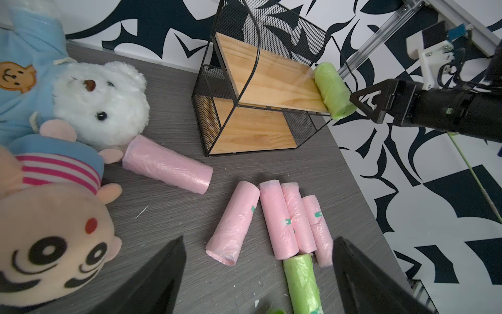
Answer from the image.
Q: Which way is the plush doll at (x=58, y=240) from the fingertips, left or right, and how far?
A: The side-to-side move that centers the gripper on the plush doll at (x=58, y=240) is 17.9 centimeters to the left.
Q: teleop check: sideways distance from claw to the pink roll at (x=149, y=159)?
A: Measured left/right from the fingertips, the pink roll at (x=149, y=159) sits 16.8 centimeters to the left.
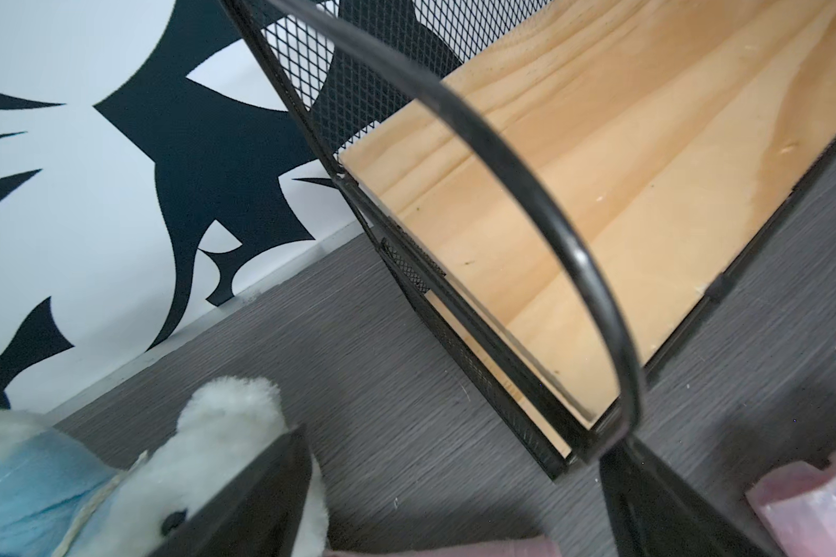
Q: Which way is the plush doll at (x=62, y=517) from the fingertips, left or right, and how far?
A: The side-to-side move that centers the gripper on the plush doll at (x=62, y=517) is 19.8 centimeters to the left.
